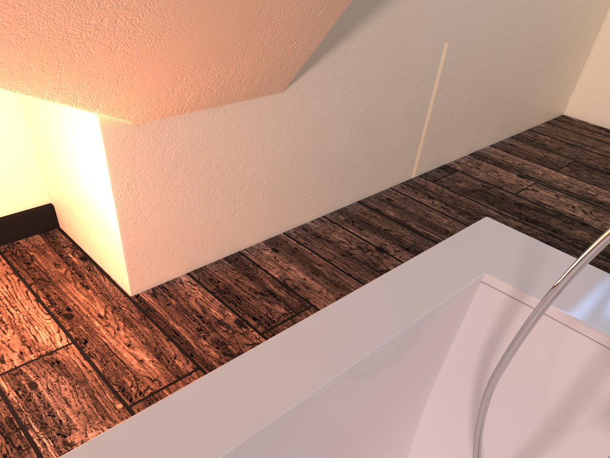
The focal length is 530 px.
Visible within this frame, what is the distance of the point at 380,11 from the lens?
175 cm

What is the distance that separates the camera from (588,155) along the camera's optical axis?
2853 millimetres

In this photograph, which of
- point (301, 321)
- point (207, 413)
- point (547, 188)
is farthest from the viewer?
point (547, 188)

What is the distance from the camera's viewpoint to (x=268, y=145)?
170cm

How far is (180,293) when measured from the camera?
1.68 metres

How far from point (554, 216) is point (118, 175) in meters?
1.80

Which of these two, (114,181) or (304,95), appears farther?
(304,95)

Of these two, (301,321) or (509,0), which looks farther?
(509,0)

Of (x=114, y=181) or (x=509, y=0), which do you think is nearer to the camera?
(x=114, y=181)

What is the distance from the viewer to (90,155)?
140 cm

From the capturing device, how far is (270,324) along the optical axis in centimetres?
160

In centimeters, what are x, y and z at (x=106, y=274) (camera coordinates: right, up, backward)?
(-65, -8, -173)

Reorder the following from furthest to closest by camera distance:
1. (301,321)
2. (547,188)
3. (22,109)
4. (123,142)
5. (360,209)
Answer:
(547,188) > (360,209) > (22,109) > (123,142) > (301,321)

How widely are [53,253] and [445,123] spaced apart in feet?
5.67

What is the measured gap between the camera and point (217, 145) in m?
1.56

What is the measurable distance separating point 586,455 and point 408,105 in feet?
5.48

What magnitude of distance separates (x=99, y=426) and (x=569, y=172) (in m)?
2.44

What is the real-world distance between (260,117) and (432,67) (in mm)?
876

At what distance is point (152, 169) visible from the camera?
1446 mm

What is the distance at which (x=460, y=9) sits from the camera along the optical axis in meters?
2.05

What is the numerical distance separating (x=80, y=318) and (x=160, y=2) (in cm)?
97

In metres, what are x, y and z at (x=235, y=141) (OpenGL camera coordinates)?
(-0.21, 0.33, -1.60)

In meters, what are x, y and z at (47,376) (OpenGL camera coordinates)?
(-0.67, -0.33, -1.38)
